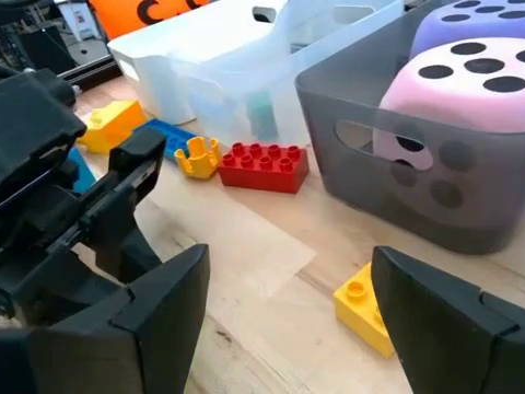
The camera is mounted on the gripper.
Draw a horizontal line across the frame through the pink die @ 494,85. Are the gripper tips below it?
yes
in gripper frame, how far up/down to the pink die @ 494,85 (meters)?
up by 0.05
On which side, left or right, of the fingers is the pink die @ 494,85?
right
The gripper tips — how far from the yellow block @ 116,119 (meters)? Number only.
0.33
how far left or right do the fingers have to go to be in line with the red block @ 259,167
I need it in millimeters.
left by 10
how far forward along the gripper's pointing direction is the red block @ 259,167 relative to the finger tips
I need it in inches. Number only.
6
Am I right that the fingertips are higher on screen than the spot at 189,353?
yes
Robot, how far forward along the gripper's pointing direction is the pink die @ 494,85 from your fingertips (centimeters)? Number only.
7
